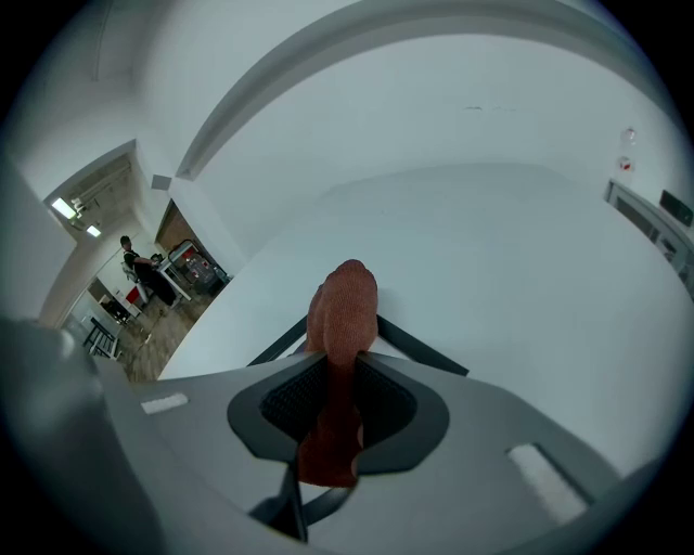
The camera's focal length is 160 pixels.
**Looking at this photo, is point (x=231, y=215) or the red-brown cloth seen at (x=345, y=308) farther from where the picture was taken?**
point (x=231, y=215)

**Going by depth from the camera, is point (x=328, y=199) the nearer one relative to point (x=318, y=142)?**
Yes.

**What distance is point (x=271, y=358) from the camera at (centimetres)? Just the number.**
14.4

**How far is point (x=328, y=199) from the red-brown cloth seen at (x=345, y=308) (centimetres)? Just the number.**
52.4

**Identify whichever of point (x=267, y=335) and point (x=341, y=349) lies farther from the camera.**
point (x=267, y=335)

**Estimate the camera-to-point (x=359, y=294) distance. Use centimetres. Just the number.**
10.6

